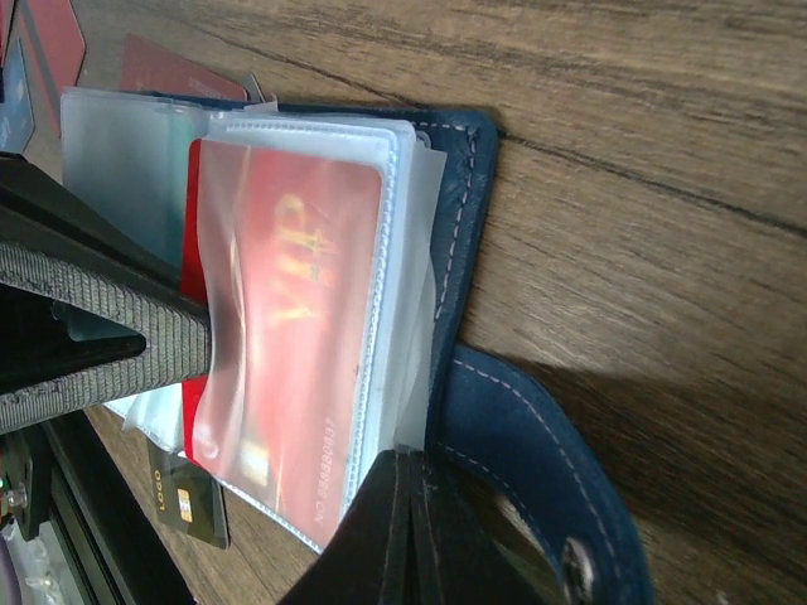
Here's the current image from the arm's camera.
<question>Sorting by position in the frame with the lowest in the image listed first, which of the red VIP credit card near column 286, row 271 or the black card near column 189, row 498 comes first?</question>
<answer>the black card</answer>
<question>Mirror this picture across its horizontal midline: is the black card near column 189, row 498 now left or right of centre?</question>
<answer>left</answer>
<question>Which side of the photo, top or bottom, should a crop start from so that the red VIP credit card near column 286, row 271 disappears before the black card near column 189, row 498?</question>
<answer>top</answer>
<question>Would `dist(the black card near column 189, row 498) > dist(the red VIP credit card near column 286, row 271)` evaluate to true, with dist measured from the camera?</question>
<answer>yes</answer>
<question>If the camera may only move in a straight line, which of the red VIP credit card near column 286, row 271 or the black card near column 189, row 498 is the shorter trip to bump?</question>
<answer>the red VIP credit card</answer>
